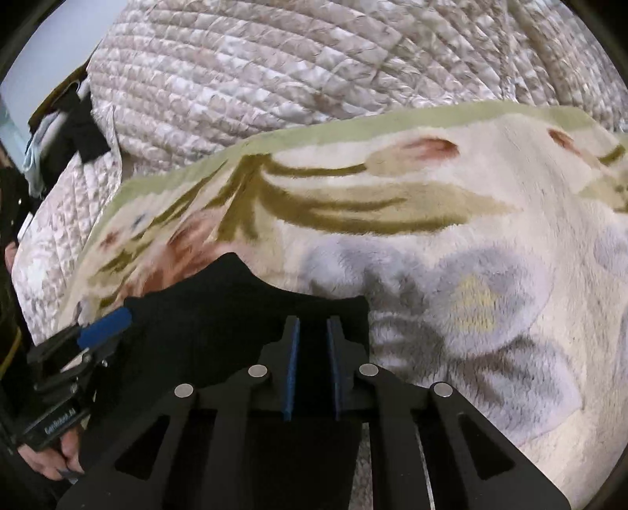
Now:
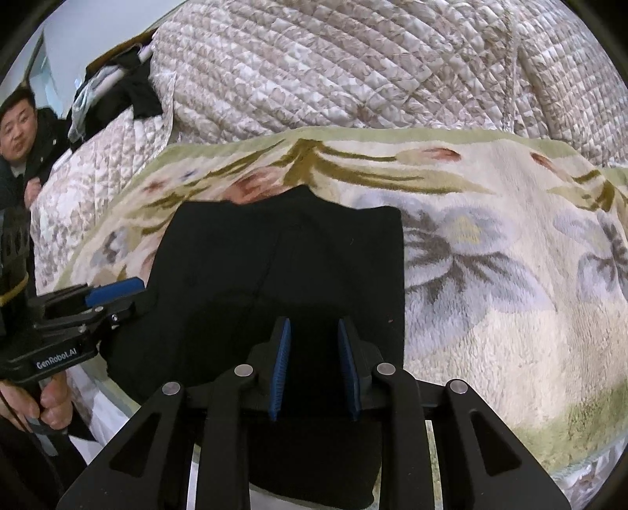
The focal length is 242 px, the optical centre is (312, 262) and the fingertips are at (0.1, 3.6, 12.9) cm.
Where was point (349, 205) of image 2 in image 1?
[295, 273]
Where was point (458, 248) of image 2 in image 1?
[457, 346]
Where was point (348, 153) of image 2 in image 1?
[301, 168]
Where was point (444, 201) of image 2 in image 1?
[438, 245]
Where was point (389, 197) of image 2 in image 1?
[352, 251]
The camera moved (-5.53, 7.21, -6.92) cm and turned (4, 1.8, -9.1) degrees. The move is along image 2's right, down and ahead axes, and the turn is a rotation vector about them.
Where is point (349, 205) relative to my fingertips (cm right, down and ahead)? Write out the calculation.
Same point in image 1: (295, 273)
Lens distortion: small
Corrected for the turn = (295, 273) rotated by (-4, -1.8, 9.1) degrees = (284, 287)
Parallax in y = 287 - 205 = 82 px
Pixels from centre = 287 - 262 = 25 px
Depth = (focal length * move down - pixels from centre * move ahead) / parallax = (242 * 7.21 - 25 * (-6.92)) / 82 = (1744.82 - (-173)) / 82 = 1917.82 / 82 = 23.4 cm
Right of the camera ~ 3.7 cm
Down from the camera ~ -5.7 cm
From the fingertips = (right, down, depth) - fingertips = (3.7, -5.7, 23.4) - (0.1, 3.6, 12.9) = (3.6, -9.3, 10.5) cm
Would closing now pinch that exact spot? no
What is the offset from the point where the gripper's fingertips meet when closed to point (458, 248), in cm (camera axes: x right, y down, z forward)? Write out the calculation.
Same point in image 1: (457, 346)
Lens distortion: too large to triangulate
Depth ~ 16.9 cm
Right of the camera ~ 11.8 cm
Down from the camera ~ -1.2 cm
From the fingertips = (right, down, depth) - fingertips = (11.8, -1.2, 16.9) - (0.1, 3.6, 12.9) = (11.7, -4.8, 4.0) cm
Would closing now pinch that exact spot? no
